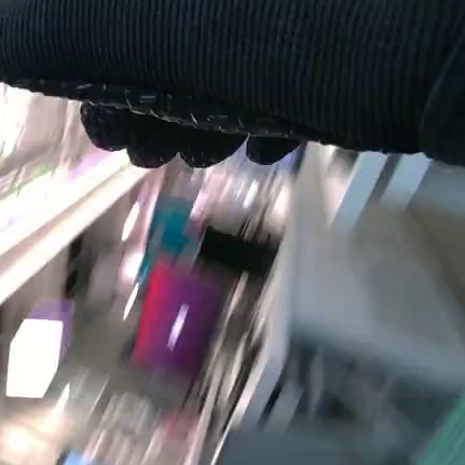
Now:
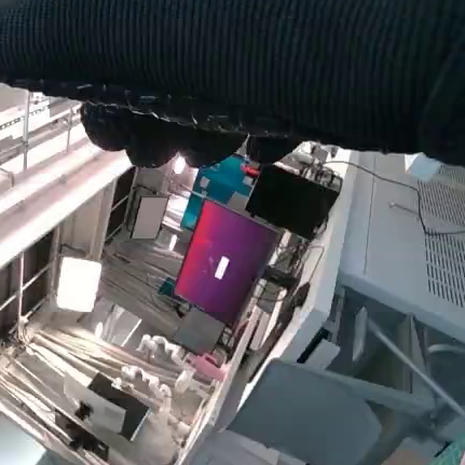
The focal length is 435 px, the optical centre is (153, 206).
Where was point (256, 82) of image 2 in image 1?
on the gripper
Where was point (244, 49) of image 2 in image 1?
on the gripper
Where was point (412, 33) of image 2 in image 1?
on the gripper
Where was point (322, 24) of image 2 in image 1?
on the gripper
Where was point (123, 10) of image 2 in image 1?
on the gripper
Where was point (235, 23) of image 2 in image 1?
on the gripper
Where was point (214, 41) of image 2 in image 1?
on the gripper
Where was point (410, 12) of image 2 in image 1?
on the gripper
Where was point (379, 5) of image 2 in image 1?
on the gripper
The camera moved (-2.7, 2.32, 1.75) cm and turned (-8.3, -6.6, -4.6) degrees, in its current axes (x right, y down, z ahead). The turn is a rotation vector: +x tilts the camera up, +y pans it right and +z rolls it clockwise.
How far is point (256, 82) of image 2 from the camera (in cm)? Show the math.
Match in image 1: it moves with the camera, so can't triangulate
Estimated depth ≈ 6.2 cm
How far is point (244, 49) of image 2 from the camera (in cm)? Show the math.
Match in image 1: it moves with the camera, so can't triangulate
Estimated depth ≈ 6.1 cm
